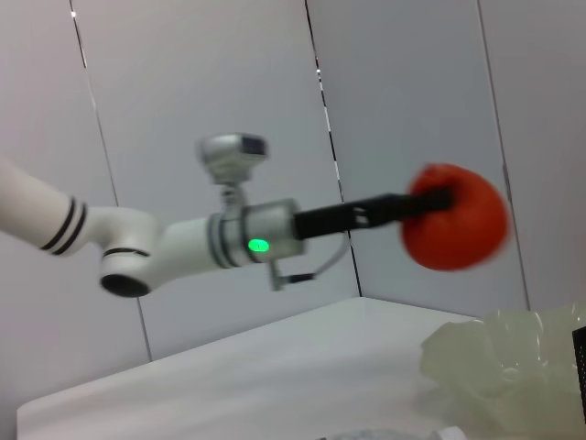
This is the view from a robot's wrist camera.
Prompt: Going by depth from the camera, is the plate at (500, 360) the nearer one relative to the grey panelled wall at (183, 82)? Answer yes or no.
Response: yes

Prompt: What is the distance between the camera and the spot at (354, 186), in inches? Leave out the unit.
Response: 39.4

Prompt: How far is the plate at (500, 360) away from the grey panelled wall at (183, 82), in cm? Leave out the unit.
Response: 64.5

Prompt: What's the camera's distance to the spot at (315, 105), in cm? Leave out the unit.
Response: 101.9

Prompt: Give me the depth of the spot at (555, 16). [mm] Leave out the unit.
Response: 578

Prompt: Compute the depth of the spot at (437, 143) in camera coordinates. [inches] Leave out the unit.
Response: 30.8

